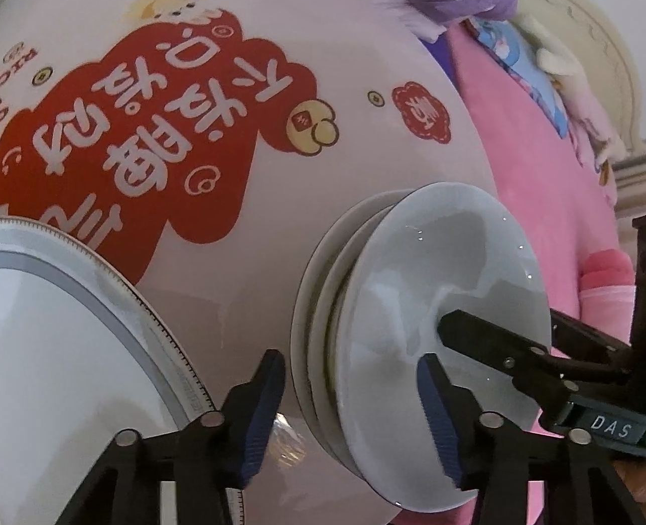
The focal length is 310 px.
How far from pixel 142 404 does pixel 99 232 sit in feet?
0.307

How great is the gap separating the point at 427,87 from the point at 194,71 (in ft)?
0.763

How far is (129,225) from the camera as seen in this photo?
0.155 metres

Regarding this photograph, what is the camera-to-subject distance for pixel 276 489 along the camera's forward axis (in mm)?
160

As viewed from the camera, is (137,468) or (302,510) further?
(302,510)

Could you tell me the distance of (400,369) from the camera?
0.504 feet

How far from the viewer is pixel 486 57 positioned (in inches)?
30.08

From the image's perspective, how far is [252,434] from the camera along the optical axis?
0.250ft

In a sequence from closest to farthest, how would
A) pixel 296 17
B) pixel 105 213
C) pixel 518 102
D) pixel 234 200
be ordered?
1. pixel 105 213
2. pixel 234 200
3. pixel 296 17
4. pixel 518 102

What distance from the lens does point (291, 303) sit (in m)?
0.189

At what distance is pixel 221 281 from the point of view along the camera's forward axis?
6.84 inches

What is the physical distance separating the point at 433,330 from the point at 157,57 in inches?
10.16

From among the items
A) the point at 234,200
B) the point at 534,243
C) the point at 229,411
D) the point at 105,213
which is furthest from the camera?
the point at 534,243

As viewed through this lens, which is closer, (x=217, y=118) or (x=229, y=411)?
(x=229, y=411)

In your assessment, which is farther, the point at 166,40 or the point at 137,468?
the point at 166,40

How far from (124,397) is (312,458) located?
0.117 meters

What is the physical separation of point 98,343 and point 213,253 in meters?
0.081

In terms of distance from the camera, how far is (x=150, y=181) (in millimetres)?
164

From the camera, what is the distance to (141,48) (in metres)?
0.170

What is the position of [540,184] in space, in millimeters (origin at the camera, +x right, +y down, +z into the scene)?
(611, -230, 744)

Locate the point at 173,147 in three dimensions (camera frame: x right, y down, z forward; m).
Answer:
(-0.092, -0.070, 0.173)

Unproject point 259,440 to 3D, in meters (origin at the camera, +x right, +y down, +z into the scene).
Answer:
(-0.019, 0.049, 0.079)

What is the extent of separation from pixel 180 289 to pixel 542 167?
1.011 meters
